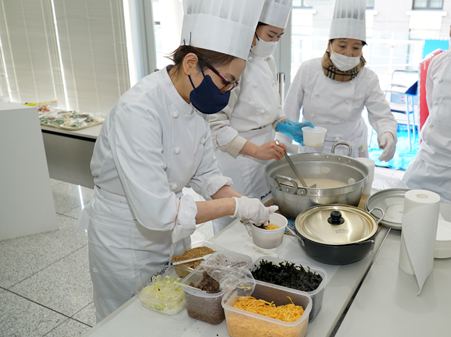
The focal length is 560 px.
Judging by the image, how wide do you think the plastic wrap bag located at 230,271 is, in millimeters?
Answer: 142
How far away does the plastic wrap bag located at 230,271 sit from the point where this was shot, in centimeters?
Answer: 146.3
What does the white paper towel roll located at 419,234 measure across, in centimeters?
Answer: 9.4
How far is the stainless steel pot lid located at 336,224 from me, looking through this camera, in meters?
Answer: 1.678
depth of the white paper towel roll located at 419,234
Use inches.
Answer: 60.1
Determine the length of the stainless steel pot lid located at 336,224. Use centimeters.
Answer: 25.0
